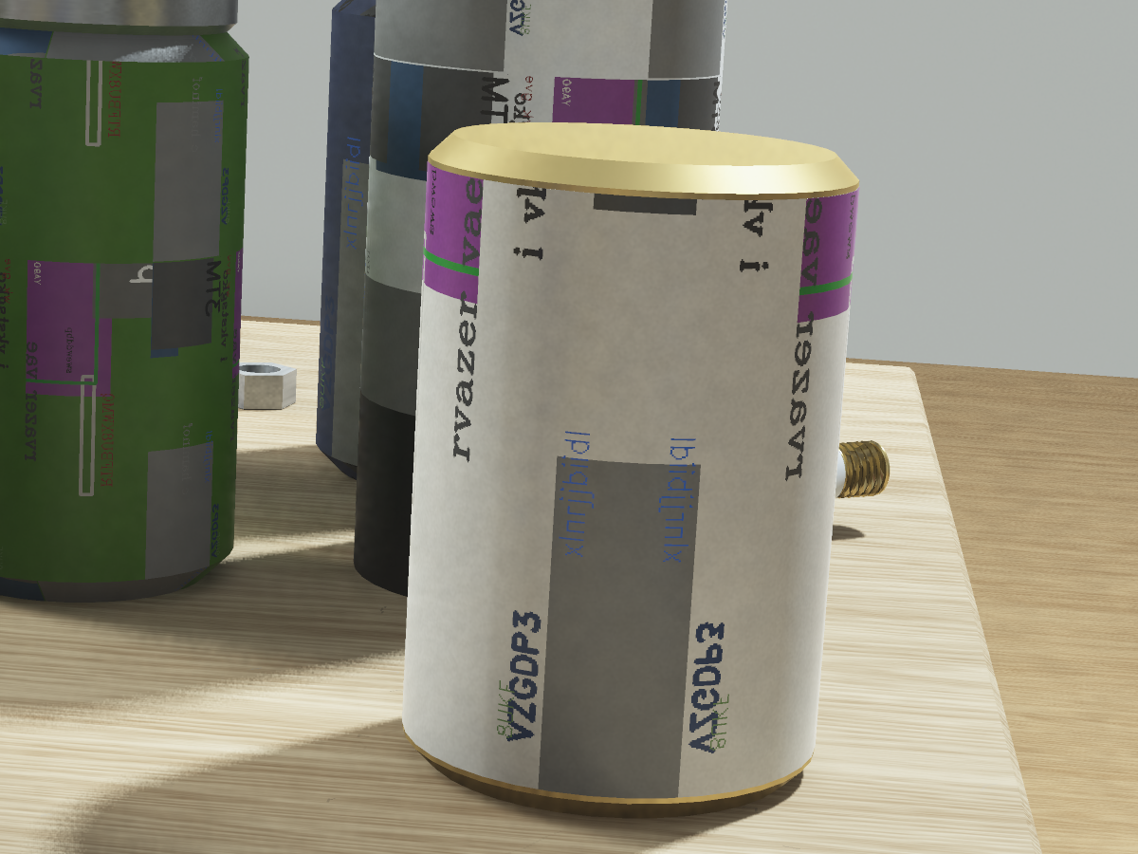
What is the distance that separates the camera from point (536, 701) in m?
0.434

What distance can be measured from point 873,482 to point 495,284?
0.237m

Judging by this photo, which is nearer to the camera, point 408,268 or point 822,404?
point 822,404

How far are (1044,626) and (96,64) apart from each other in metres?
2.814

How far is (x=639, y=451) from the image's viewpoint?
16.63 inches

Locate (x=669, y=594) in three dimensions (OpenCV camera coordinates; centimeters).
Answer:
(1.7, 2.7, 42.8)

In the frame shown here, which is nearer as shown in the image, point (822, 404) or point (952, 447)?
point (822, 404)

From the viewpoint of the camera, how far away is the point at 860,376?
2.821 ft

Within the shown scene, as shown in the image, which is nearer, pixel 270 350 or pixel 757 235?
pixel 757 235

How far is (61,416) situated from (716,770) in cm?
17.0

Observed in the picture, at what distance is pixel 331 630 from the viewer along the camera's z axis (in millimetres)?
538

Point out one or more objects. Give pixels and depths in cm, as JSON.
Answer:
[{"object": "nut", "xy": [266, 386], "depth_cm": 75.0}]

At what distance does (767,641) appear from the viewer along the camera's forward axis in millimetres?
439

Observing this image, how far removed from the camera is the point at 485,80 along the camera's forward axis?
537 millimetres

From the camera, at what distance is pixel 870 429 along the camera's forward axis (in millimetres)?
774

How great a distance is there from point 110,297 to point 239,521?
0.106 meters

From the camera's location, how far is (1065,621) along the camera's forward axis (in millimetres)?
3258

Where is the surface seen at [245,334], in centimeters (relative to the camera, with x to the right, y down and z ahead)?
(-10.8, -3.1, 87.1)
